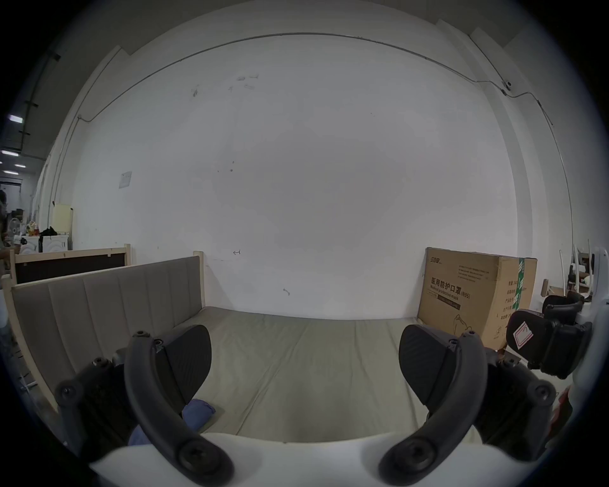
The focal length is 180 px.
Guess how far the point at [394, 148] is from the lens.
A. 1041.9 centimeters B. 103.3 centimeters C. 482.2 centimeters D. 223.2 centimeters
B. 103.3 centimeters
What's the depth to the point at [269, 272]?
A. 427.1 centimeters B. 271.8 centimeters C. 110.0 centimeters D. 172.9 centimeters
C. 110.0 centimeters
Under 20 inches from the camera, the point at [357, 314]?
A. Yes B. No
B. No
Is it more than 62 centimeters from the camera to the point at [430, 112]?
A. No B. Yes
B. Yes
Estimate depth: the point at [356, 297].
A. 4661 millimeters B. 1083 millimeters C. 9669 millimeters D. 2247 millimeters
B. 1083 millimeters
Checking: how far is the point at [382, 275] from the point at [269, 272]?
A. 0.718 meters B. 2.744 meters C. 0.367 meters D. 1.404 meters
A. 0.718 meters
